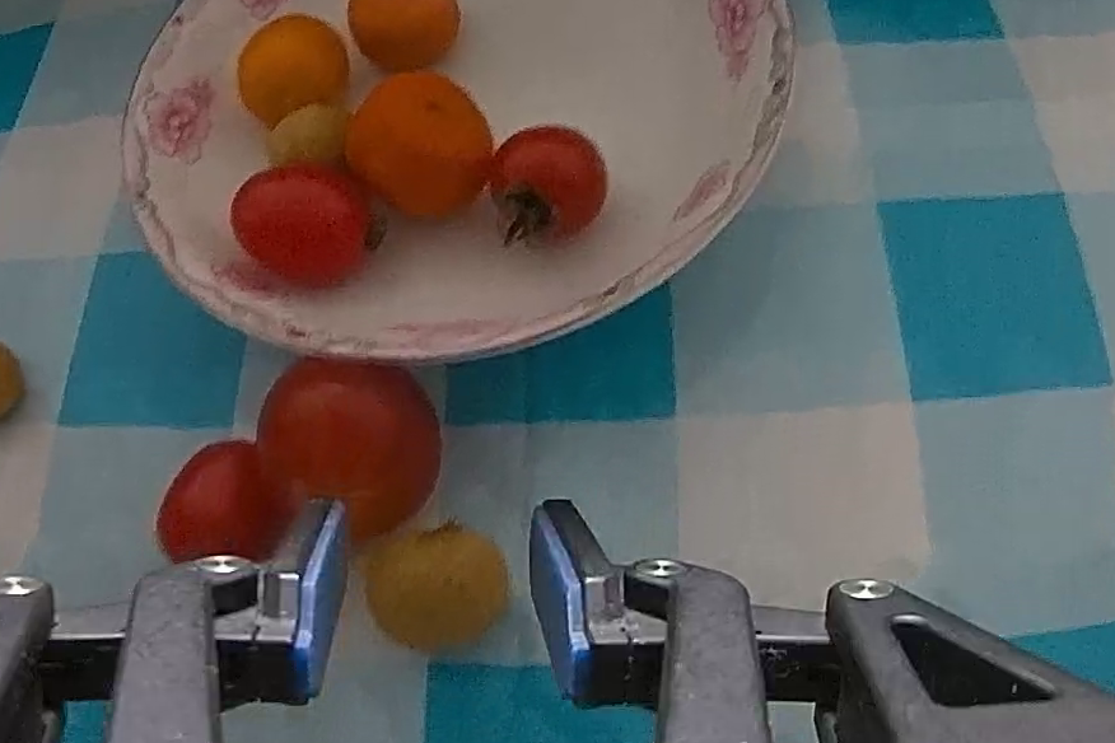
Query: How much is the distance from the small yellow-brown fruit at (432, 587) to the big red tomato at (354, 431)?
Result: 3.6 centimetres
Query: the yellow fruit at (290, 64), width
Result: 3.2 centimetres
Query: Teleop here, how wide is the small yellow-brown fruit at (432, 587) so I can set the jaws?
Result: 3.0 centimetres
Query: Estimate how far from the lens the floral white plate is.
Result: 26.6 centimetres
Query: Which object, the yellow fruit at (290, 64) or the big red tomato at (354, 431), has more distance to the camera?
Result: the yellow fruit
Query: Tell me the distance from the viewpoint to the small yellow-brown fruit at (432, 587).
Result: 18.8 centimetres
